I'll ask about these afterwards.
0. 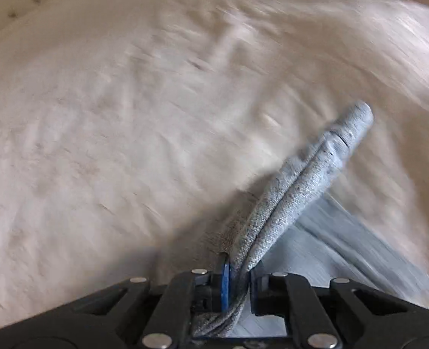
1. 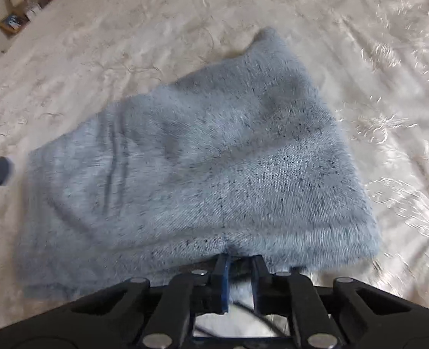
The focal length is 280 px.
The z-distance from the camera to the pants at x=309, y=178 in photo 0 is 14.7 cm.
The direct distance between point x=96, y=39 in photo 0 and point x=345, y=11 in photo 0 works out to 57.2 cm.
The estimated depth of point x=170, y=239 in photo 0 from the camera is 26.8 cm.
